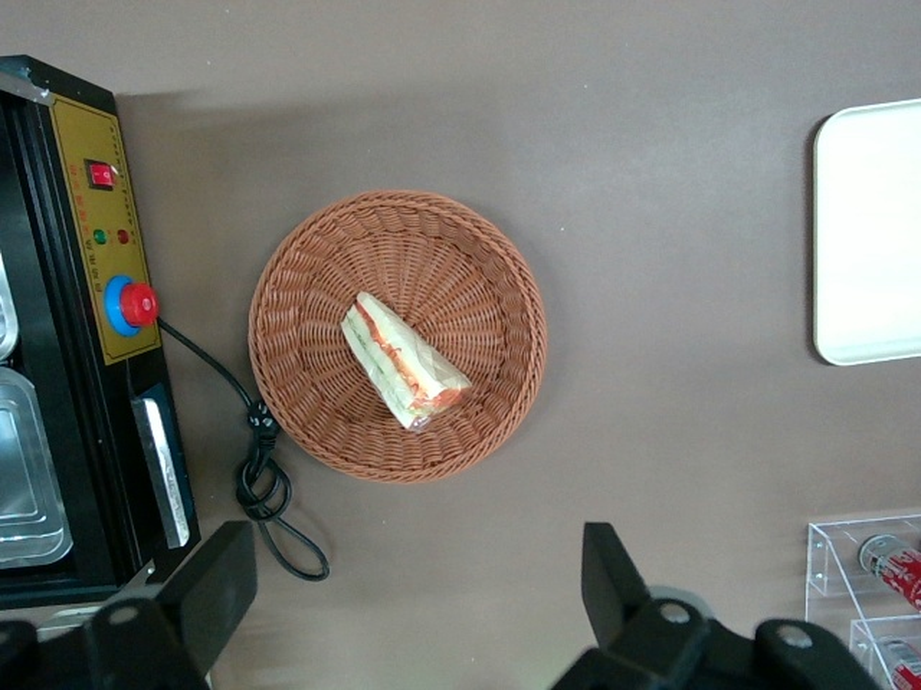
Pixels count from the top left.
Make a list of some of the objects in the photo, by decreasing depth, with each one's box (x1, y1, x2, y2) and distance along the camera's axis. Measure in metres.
clear acrylic rack: [806, 515, 921, 690], 0.671 m
brown wicker basket: [249, 191, 547, 483], 0.573 m
white tray: [815, 99, 921, 365], 0.567 m
wrapped sandwich: [341, 292, 471, 430], 0.497 m
black machine: [0, 56, 200, 608], 0.480 m

